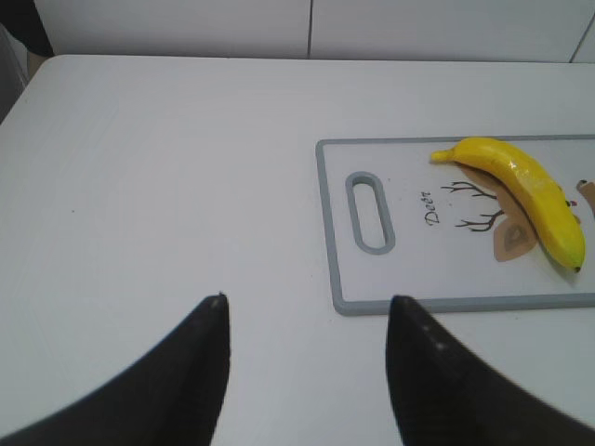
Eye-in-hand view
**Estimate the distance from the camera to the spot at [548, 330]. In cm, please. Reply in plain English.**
Roughly 39.7 cm from the viewpoint.

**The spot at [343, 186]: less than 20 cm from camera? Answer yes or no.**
No

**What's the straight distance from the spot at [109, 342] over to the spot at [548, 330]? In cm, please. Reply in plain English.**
37.1 cm or so.

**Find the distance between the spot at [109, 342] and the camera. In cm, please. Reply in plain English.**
It's 38.0 cm away.

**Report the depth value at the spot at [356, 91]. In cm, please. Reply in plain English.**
Roughly 62.4 cm from the viewpoint.

